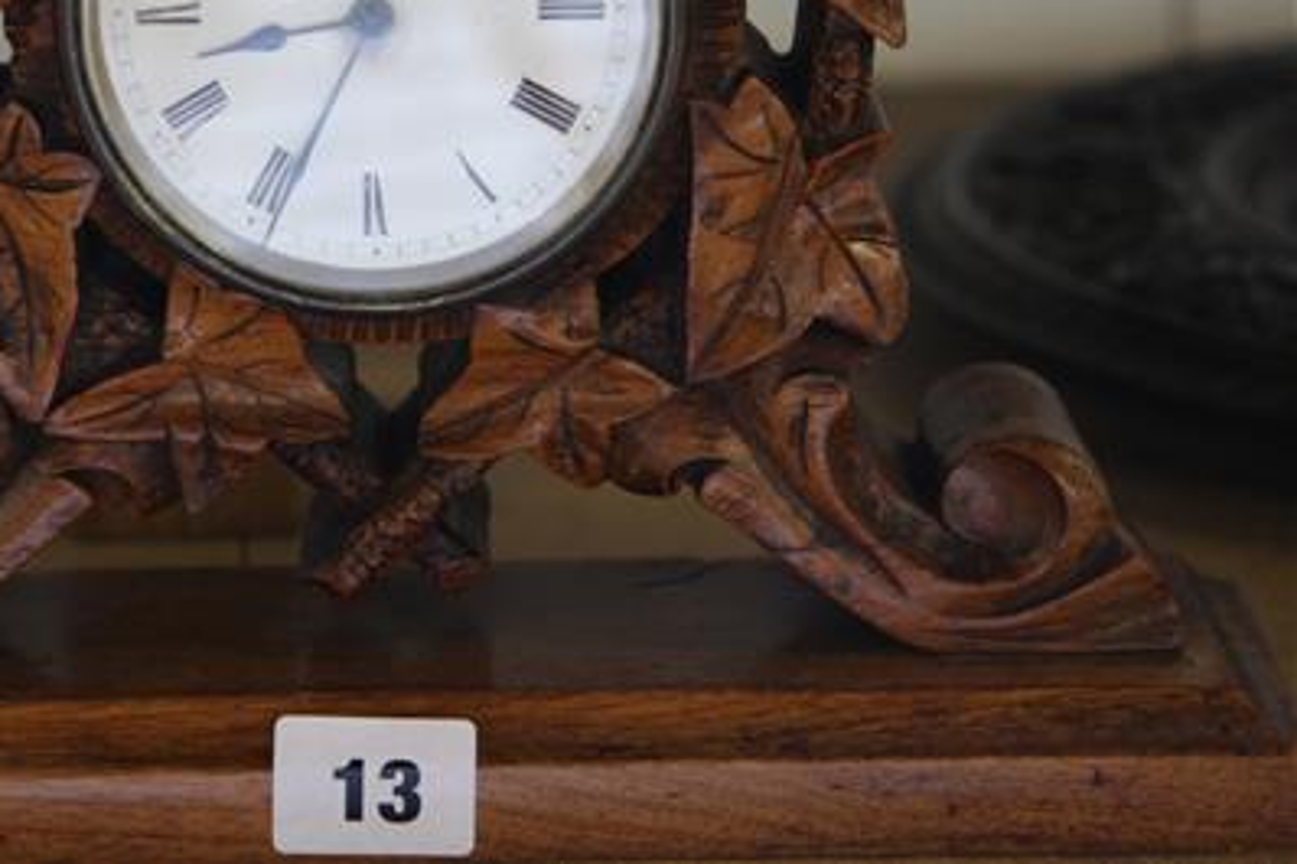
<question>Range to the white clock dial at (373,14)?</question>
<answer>72.3 cm</answer>
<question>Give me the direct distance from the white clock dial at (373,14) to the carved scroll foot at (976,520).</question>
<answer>12.4 cm</answer>
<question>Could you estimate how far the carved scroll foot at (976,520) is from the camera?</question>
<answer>74.9 cm</answer>
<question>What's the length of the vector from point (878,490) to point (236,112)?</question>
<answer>11.6 cm</answer>
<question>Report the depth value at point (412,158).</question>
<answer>72.7 cm</answer>
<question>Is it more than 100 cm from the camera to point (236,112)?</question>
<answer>no</answer>
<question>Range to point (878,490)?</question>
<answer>74.5 cm</answer>
